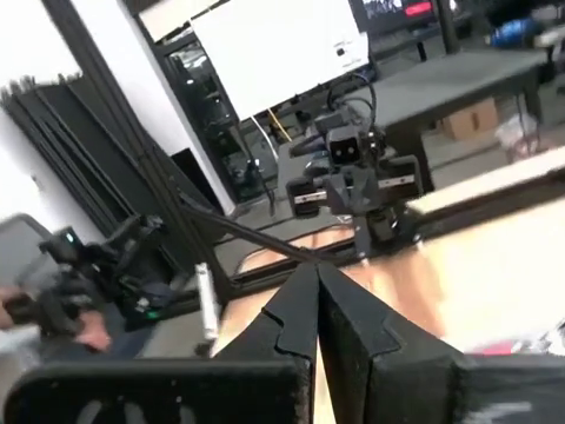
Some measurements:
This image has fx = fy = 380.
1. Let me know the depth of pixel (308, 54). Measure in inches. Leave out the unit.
117.4
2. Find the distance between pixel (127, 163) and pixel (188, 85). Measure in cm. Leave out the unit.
106.2
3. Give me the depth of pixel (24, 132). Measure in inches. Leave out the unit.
106.2
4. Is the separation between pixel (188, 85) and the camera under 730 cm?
yes
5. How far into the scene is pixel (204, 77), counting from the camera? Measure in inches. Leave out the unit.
141.0
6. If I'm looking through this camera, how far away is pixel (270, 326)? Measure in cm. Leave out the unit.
6.7
